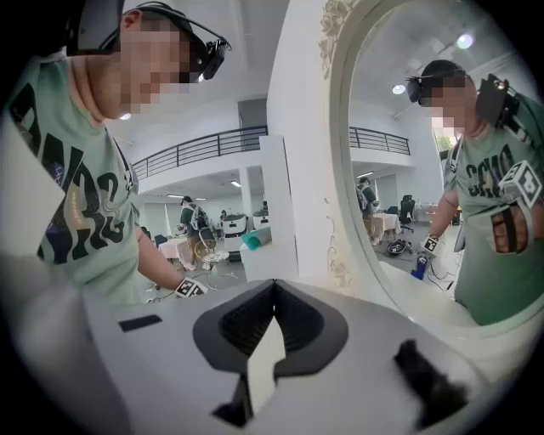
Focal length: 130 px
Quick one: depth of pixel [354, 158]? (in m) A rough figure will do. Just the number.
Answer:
3.36
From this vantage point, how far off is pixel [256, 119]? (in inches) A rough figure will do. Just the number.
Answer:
137
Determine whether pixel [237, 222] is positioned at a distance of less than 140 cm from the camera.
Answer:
No
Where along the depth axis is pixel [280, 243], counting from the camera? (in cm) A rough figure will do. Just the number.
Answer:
142
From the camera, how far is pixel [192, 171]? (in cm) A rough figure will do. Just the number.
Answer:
352
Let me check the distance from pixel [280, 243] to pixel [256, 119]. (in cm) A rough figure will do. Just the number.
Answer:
401
